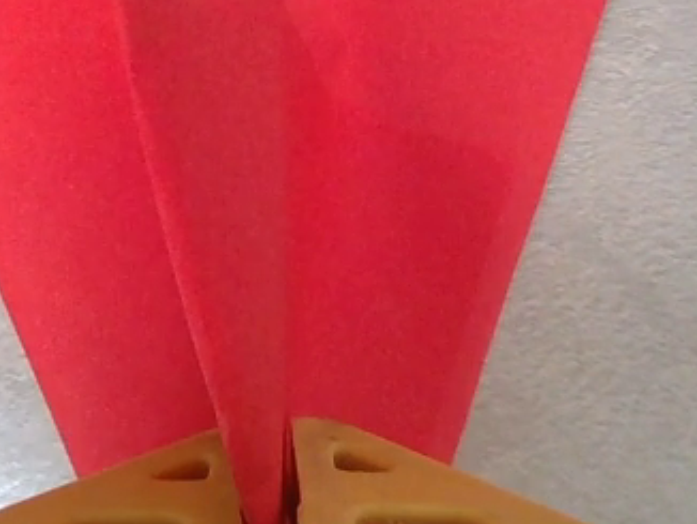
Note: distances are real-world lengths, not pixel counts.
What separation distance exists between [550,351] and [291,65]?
4.7 cm

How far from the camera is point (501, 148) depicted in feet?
0.334

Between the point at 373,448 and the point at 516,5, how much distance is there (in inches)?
2.13

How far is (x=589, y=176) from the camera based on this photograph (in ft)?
0.352

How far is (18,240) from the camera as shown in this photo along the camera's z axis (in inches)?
4.09

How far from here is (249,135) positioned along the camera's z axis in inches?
3.83

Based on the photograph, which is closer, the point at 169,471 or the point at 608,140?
the point at 169,471

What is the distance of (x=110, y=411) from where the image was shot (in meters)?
0.105

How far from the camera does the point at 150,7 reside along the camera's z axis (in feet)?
0.322

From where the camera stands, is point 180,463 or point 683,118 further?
point 683,118

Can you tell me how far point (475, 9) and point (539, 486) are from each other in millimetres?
58

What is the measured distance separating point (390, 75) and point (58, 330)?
52 millimetres

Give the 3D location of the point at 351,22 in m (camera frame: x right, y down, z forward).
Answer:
(0.000, -0.029, 0.099)

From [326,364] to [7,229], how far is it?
0.144 ft

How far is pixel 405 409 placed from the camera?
103 millimetres

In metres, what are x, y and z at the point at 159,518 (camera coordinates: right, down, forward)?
(-0.016, 0.022, 0.073)

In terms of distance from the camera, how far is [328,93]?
0.099 metres

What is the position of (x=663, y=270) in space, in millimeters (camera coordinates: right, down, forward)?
(38, 1, 108)

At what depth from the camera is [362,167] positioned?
9.9cm

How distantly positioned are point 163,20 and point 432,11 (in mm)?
33
